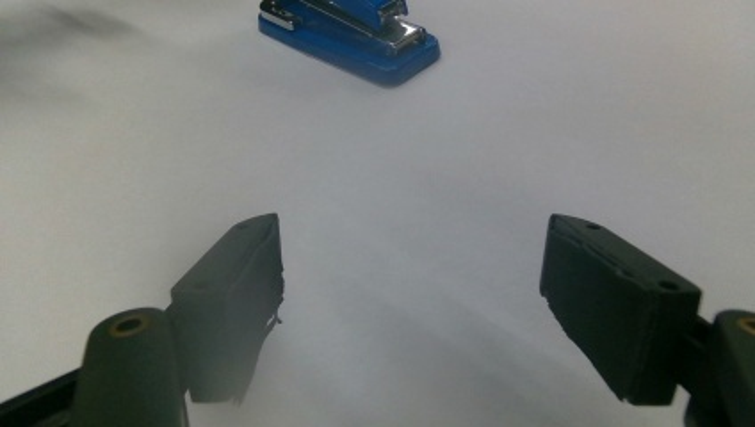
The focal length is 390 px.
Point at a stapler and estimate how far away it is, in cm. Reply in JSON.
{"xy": [351, 32], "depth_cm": 22.8}
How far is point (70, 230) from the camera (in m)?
0.170
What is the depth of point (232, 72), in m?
0.242
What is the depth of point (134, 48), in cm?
27.3
